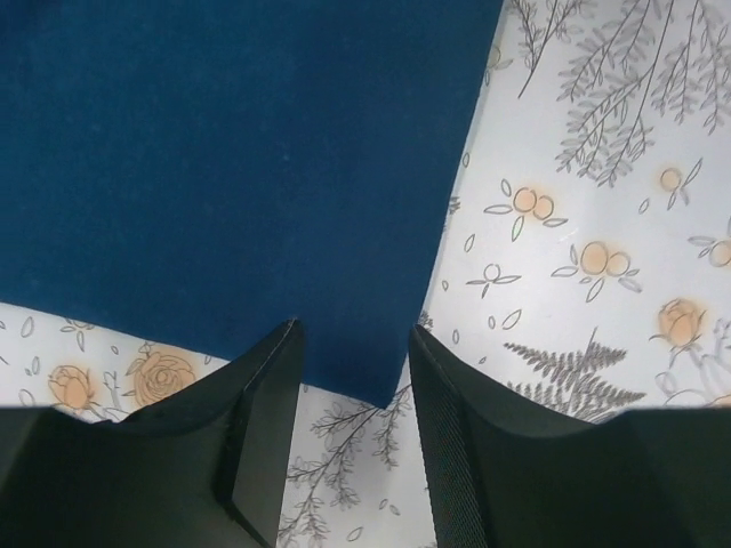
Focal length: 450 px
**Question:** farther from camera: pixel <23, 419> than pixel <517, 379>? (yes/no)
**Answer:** no

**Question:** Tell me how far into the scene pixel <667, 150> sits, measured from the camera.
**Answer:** Depth: 175 mm.

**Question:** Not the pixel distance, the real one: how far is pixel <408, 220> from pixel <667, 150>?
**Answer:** Around 108 mm.

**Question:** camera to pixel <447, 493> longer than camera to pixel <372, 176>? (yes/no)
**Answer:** no

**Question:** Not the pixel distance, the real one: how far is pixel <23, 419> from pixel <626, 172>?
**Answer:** My estimate is 202 mm.

